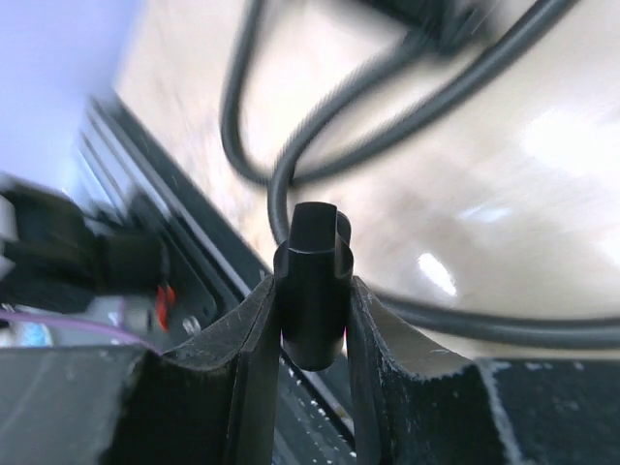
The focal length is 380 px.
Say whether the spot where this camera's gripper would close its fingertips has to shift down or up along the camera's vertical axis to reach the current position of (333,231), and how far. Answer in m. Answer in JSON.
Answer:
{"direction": "up", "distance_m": 0.020}

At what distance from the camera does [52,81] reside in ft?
1.56

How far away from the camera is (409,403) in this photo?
1.95 inches

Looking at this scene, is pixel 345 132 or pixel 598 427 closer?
pixel 598 427

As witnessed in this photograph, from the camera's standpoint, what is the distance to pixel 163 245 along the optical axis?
0.36 metres

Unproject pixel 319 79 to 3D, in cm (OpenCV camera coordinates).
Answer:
(0.1, -11.2, 26.9)

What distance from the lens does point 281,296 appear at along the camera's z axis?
0.391ft

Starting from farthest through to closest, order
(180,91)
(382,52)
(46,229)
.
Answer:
(180,91), (46,229), (382,52)

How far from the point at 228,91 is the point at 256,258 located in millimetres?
143

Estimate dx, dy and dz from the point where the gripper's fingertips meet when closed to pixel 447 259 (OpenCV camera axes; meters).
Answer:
(0.071, -0.007, 0.056)

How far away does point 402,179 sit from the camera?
22.5 centimetres

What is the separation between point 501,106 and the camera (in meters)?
0.19

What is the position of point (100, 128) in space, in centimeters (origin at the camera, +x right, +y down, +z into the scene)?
(-28.6, -14.5, 49.7)

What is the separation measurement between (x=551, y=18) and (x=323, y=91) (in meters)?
0.14

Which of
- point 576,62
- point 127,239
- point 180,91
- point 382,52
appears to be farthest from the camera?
point 180,91

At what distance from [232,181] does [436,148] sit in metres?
0.18

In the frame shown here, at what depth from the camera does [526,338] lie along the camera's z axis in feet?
0.57

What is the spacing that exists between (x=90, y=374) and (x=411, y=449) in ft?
0.14

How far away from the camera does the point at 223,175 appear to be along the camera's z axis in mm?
331

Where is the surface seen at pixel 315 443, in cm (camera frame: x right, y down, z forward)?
(-0.2, 13.4, 24.8)

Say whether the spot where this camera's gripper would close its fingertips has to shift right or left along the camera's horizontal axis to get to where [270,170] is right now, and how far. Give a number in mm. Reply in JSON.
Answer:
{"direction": "left", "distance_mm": 35}

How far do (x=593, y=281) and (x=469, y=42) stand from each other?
13.4cm

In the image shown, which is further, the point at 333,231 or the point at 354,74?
the point at 354,74

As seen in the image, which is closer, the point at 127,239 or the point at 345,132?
the point at 345,132

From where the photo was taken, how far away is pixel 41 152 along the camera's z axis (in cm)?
51.4

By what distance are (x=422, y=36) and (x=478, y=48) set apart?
3.0 centimetres

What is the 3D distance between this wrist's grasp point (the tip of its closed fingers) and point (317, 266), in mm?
44
